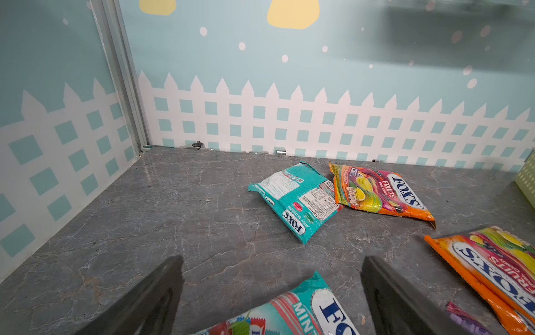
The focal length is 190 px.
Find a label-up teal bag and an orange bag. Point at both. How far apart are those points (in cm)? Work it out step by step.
Label-up teal bag: at (298, 192), depth ~ 31.9 cm
Orange bag: at (489, 256), depth ~ 25.9 cm
Difference in the image plane ~ 26.7 cm
Depth difference = 31.9 - 25.9 = 6.0 cm
Straight-line distance = sqrt(difference in the image plane**2 + depth difference**2) = sqrt(26.7**2 + 6.0**2) = 27.4 cm
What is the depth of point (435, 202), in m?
0.375
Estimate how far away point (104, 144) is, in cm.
39.1
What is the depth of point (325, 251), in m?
0.262
